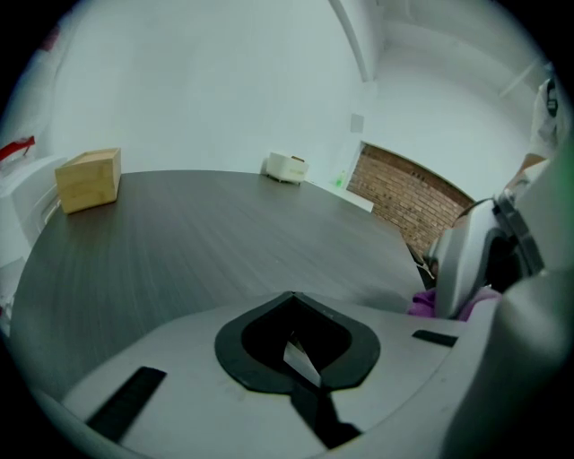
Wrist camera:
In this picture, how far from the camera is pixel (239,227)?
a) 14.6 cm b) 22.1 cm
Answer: b)
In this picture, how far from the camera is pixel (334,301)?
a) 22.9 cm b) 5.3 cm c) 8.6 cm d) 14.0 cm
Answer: c)
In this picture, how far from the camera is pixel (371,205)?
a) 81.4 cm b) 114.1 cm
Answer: b)
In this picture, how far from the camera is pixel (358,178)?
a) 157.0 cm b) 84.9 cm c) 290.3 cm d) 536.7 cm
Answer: a)
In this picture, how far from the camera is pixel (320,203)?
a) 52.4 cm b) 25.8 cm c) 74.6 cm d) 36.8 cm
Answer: a)
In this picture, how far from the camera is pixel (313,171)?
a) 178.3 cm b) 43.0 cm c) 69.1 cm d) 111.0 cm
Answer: d)
